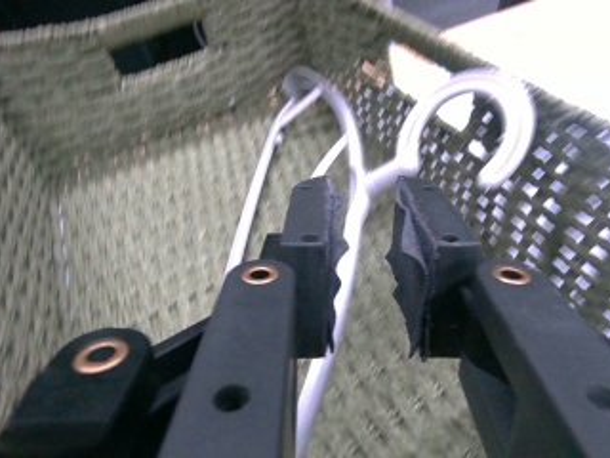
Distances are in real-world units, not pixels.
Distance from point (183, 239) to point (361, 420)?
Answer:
roughly 17.5 cm
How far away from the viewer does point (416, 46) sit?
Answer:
About 23.5 cm.
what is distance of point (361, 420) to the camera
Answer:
About 20.5 cm from the camera.
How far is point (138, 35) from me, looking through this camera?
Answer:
Estimated at 33.8 cm.
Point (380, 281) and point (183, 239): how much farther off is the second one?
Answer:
I'd say 4.7 cm.
